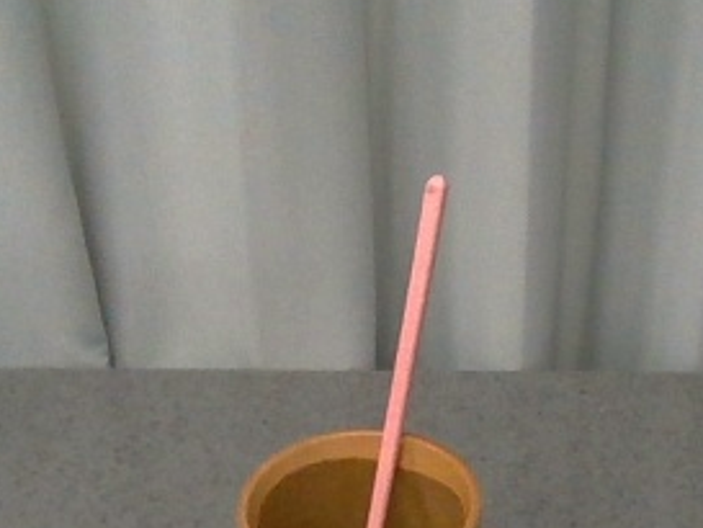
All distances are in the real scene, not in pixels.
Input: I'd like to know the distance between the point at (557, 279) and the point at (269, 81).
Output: 22.3 centimeters.
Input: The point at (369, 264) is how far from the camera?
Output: 64.2 centimeters.
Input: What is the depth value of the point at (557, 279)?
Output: 65.4 centimeters.
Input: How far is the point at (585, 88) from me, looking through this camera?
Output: 61.2 centimeters.
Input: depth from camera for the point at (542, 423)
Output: 59.9 centimeters.
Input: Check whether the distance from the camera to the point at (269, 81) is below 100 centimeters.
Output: Yes.
